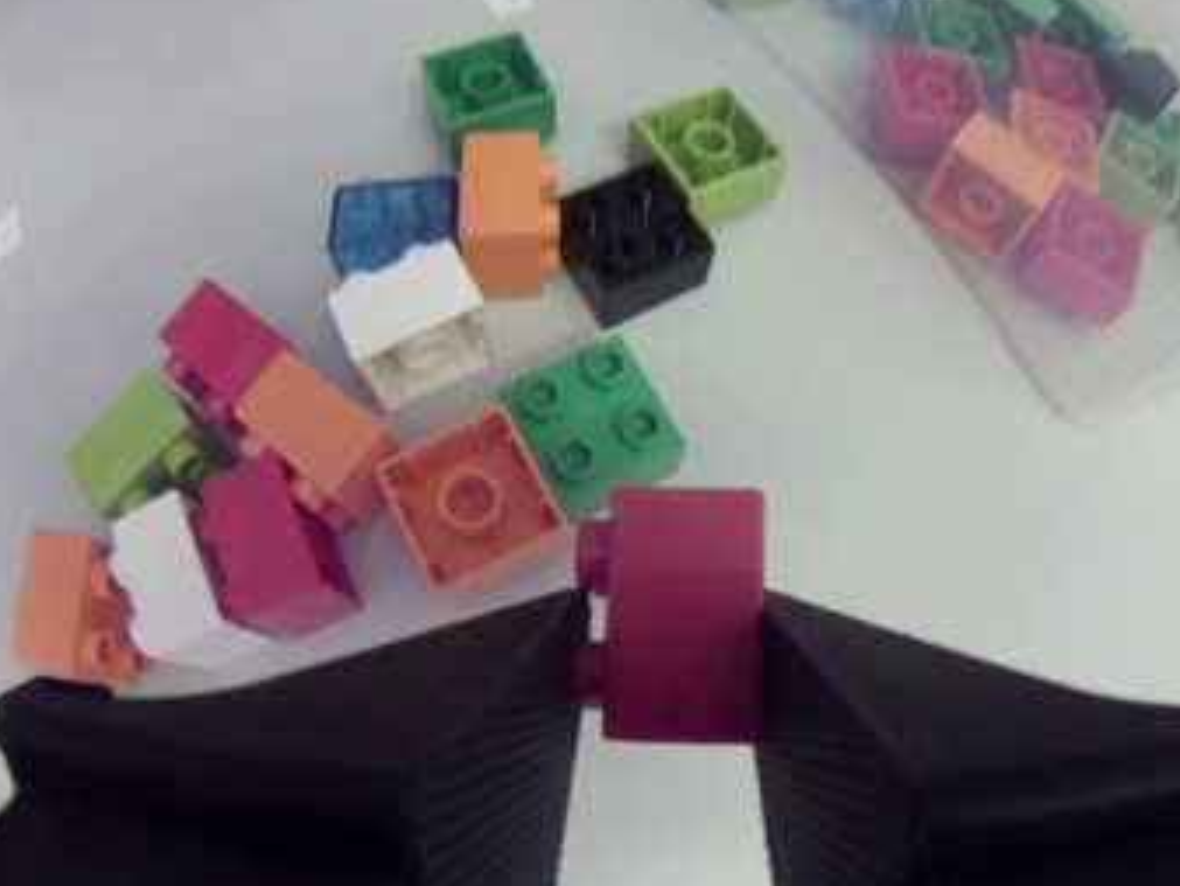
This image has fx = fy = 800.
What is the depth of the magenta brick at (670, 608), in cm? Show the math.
Physical span ≈ 3.0 cm
Edges: (670, 488), (670, 740)
Apparent span = 740 − 488 = 252 px
Depth = focal length × physical span / apparent span = 800 × 3.0 / 252 = 9.5 cm
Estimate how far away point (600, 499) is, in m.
0.17
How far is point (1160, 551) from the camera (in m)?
0.20
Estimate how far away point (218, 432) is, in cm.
17.5
